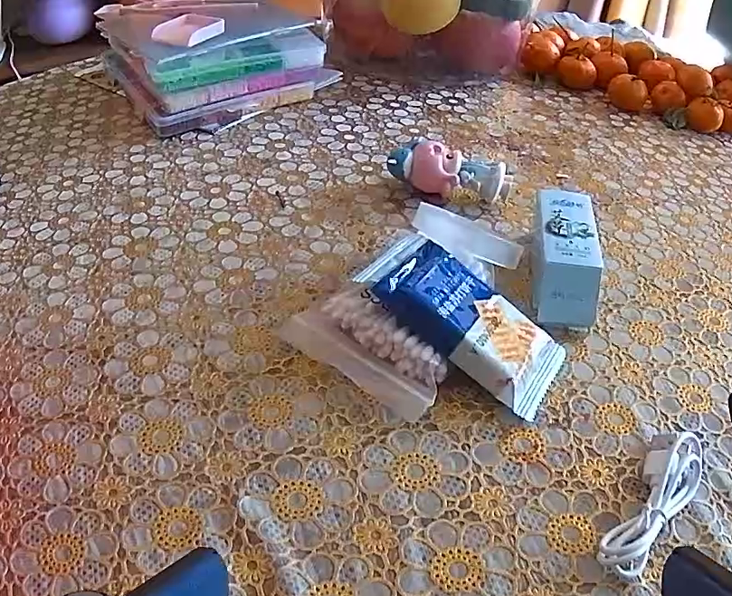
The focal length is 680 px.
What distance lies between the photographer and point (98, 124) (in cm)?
48.8

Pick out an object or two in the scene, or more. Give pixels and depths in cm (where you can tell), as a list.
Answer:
- blue cracker packet [471,319]: 29.4 cm
- pale blue carton [568,260]: 32.1 cm
- coiled white cable [652,509]
- small pink doll [449,174]: 39.7 cm

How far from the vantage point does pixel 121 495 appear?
0.250 m

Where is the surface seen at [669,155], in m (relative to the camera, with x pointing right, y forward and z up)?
(0.235, 0.493, 0.119)

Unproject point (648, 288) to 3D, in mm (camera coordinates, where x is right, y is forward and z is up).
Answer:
(159, 362, 8)

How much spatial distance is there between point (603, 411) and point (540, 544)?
0.261ft

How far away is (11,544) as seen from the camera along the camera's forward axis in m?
0.229

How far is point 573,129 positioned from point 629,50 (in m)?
0.188

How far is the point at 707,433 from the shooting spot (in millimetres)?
282

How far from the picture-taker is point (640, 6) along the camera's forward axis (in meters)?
1.450

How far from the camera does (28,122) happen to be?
0.498 metres

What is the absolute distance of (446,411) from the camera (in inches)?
11.35

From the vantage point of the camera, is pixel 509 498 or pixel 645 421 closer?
pixel 509 498

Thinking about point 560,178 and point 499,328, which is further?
point 560,178

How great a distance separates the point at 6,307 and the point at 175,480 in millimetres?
156

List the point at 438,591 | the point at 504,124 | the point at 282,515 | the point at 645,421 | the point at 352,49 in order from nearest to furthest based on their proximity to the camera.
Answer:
1. the point at 438,591
2. the point at 282,515
3. the point at 645,421
4. the point at 504,124
5. the point at 352,49

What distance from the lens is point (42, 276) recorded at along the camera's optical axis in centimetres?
35.1

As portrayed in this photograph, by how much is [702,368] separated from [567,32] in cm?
42.4
